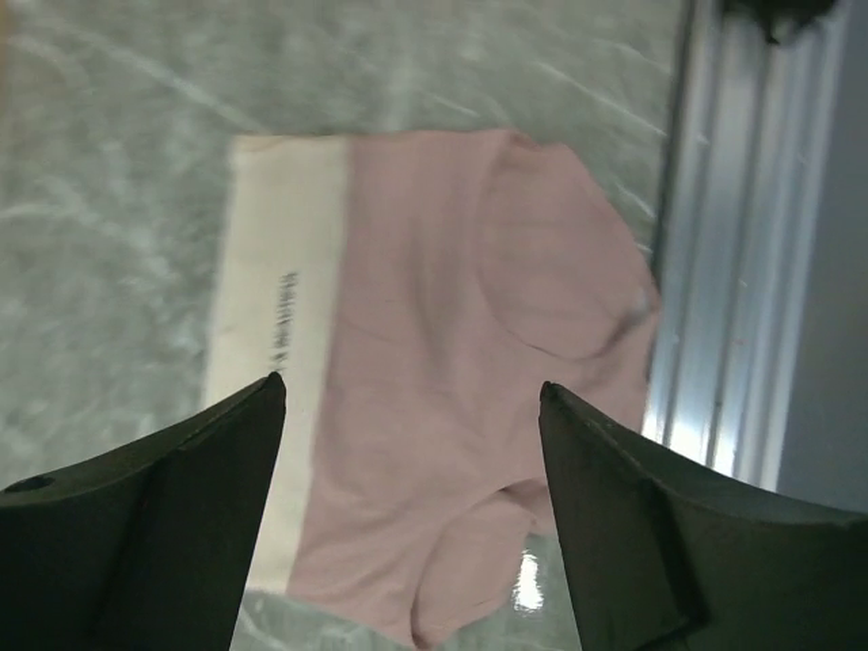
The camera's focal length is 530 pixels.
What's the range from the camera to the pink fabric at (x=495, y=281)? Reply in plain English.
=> Measured from the camera, the pink fabric is 13.3 inches away.
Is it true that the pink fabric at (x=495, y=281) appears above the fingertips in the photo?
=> Yes.
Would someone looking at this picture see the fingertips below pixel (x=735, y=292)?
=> Yes.
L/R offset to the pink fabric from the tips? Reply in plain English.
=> The left/right displacement of the pink fabric relative to the tool tip is 1.7 inches to the right.
